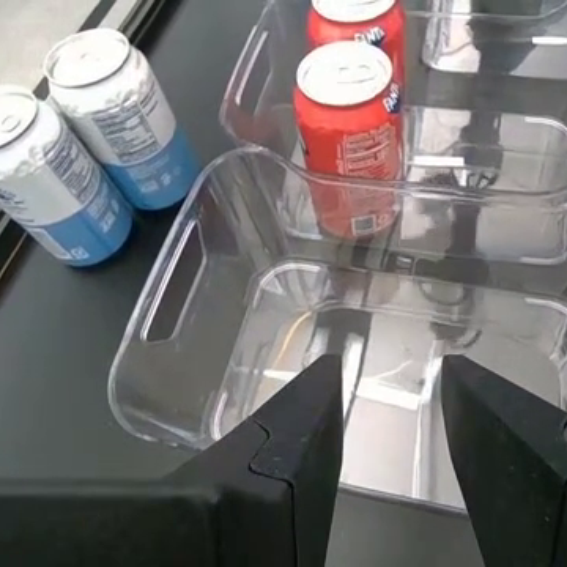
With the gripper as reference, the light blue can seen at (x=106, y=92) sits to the left.
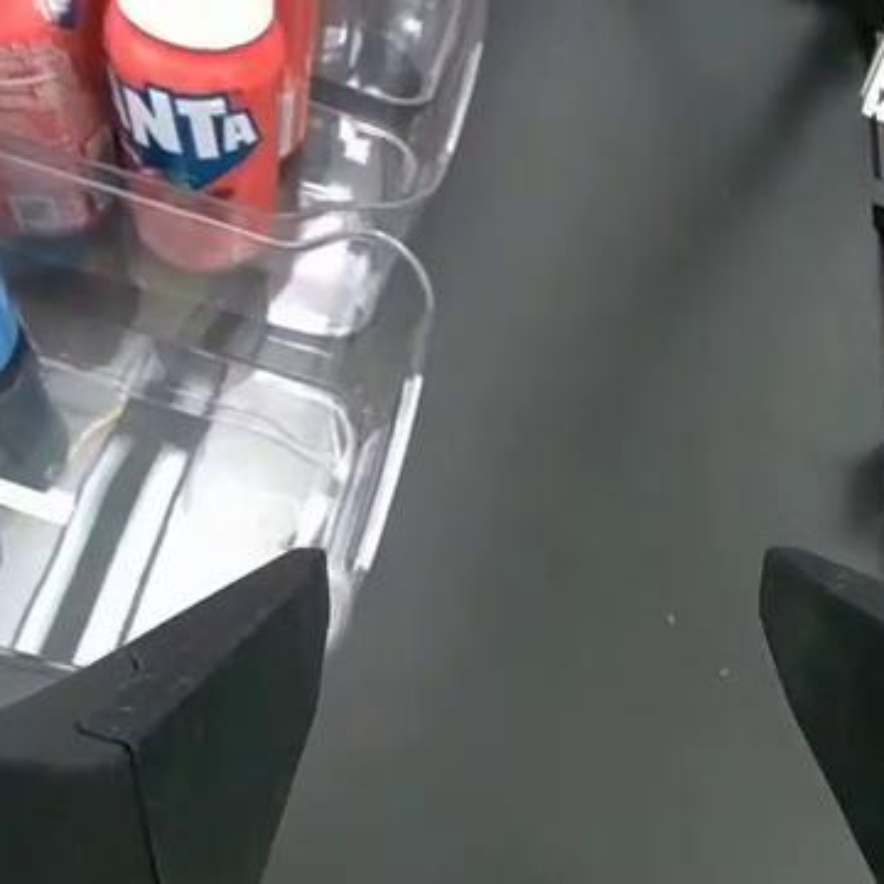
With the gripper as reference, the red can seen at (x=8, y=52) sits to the left.
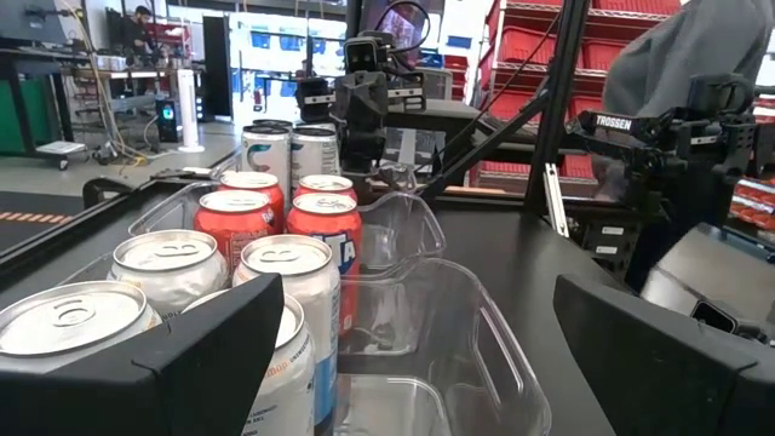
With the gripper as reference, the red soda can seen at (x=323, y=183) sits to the left.
